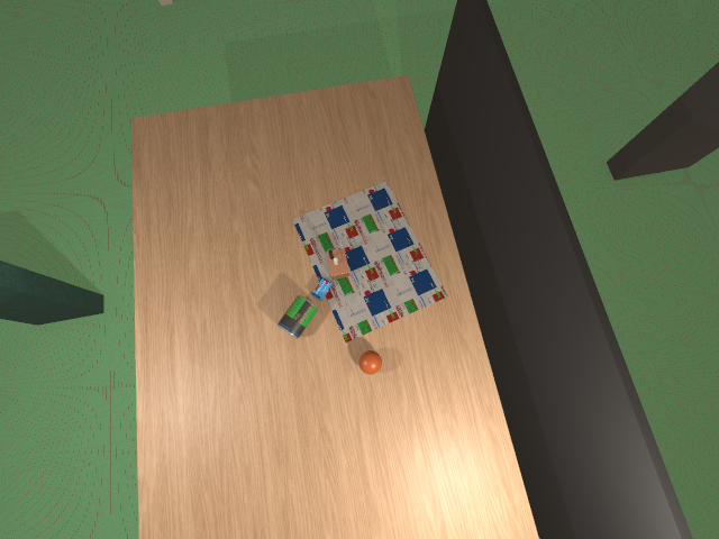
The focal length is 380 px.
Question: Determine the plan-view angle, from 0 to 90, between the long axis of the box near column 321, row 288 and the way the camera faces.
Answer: 33°

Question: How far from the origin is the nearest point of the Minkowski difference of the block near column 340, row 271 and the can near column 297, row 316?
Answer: 9.9 cm

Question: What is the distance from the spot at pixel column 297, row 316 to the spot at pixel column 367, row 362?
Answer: 23.8 cm

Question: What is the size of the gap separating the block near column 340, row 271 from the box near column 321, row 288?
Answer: 1.1 cm

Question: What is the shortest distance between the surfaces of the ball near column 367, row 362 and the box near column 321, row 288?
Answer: 20.2 cm

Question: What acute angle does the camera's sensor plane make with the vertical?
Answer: 73°

